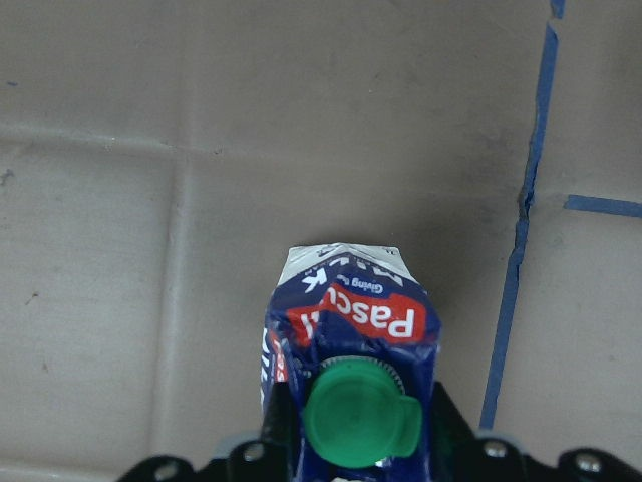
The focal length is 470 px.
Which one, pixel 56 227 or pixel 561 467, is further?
pixel 56 227

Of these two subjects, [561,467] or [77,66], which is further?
[77,66]

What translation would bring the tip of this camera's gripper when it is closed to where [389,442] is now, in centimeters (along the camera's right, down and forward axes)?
(0.7, -0.1, -2.9)

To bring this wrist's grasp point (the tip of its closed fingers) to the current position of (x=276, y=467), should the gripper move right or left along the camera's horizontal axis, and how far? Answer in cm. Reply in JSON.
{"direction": "left", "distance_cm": 2.3}

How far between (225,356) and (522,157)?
250 mm

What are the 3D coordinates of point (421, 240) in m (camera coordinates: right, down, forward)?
(0.069, 0.000, 0.326)

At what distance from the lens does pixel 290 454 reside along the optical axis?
12.4 centimetres

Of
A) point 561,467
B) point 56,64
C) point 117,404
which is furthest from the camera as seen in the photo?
point 117,404

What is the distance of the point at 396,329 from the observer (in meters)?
0.149

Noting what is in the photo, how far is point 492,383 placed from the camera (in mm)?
338

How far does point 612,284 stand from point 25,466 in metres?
0.444

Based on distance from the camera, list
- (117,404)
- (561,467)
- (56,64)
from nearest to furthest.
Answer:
(561,467) < (56,64) < (117,404)

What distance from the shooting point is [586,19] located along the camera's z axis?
31.3 centimetres

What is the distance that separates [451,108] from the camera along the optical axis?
0.317 metres

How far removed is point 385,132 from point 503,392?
0.205 meters

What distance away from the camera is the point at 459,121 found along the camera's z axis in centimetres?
31.8

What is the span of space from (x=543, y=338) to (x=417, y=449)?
0.236m

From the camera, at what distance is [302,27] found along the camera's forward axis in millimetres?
309

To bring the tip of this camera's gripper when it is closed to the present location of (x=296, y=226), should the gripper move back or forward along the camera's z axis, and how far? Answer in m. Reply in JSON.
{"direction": "forward", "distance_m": 0.163}

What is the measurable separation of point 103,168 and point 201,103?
79 millimetres

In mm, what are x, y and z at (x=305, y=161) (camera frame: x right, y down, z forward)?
(-12, -55, 319)

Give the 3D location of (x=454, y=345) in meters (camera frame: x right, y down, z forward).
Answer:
(0.094, 0.075, 0.334)

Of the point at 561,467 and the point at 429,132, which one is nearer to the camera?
the point at 561,467

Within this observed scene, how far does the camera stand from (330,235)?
0.324 m

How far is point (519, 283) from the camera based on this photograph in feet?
1.085

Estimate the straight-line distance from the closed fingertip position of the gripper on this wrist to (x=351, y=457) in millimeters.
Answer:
30

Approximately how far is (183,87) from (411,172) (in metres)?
0.164
